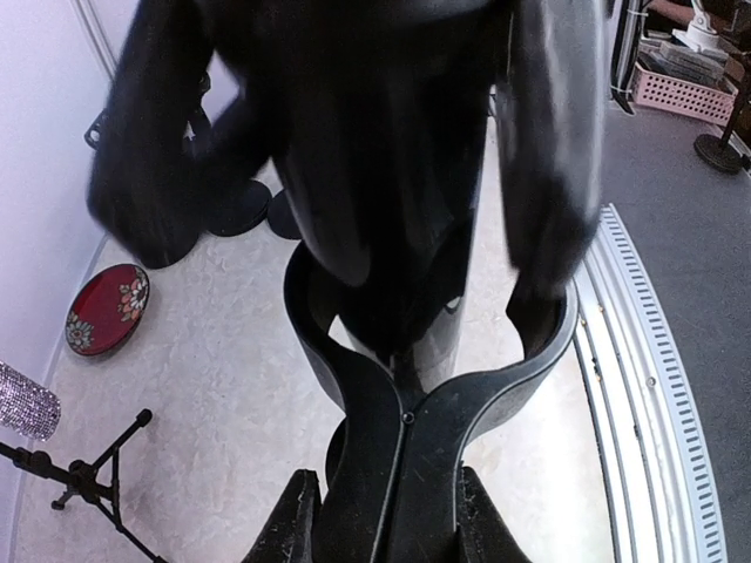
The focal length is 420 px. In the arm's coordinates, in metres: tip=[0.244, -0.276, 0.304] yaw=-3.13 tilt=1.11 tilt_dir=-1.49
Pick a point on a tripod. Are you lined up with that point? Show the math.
Tripod: at (79, 477)
Going straight down, the gripper lands at: (382, 487)
Error right in the image ≈ -0.330 m
Error up in the image ≈ 0.017 m
Image right, in the arm's axes = (cos(yaw), sin(yaw)) = (cos(-3.13), sin(-3.13)) = (-1.000, -0.012)
Image up, in the arm's axes = (-sin(yaw), cos(yaw)) = (0.012, -1.000)
Move = error right × image right + error up × image up = -0.330 × (-1.000, -0.012) + 0.017 × (0.012, -1.000) = (0.330, -0.013) m
New position = tip + move = (0.244, -0.276) + (0.330, -0.013) = (0.574, -0.289) m
Distance to move = √(0.330² + (-0.013)²) = 0.330 m
Lined up (within 0.02 m)? 0.330 ≥ 0.02, so no
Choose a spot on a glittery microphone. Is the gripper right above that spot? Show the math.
Glittery microphone: at (29, 407)
Going straight down, the gripper lands at: (382, 487)
Error right in the image ≈ -0.228 m
Error up in the image ≈ 0.037 m
Image right, in the arm's axes = (cos(yaw), sin(yaw)) = (cos(-3.13), sin(-3.13)) = (-1.000, -0.012)
Image up, in the arm's axes = (-sin(yaw), cos(yaw)) = (0.012, -1.000)
Move = error right × image right + error up × image up = -0.228 × (-1.000, -0.012) + 0.037 × (0.012, -1.000) = (0.228, -0.034) m
New position = tip + move = (0.244, -0.276) + (0.228, -0.034) = (0.472, -0.310) m
Distance to move = √(0.228² + (-0.034)²) = 0.231 m
Lined up (within 0.02 m)? 0.231 ≥ 0.02, so no
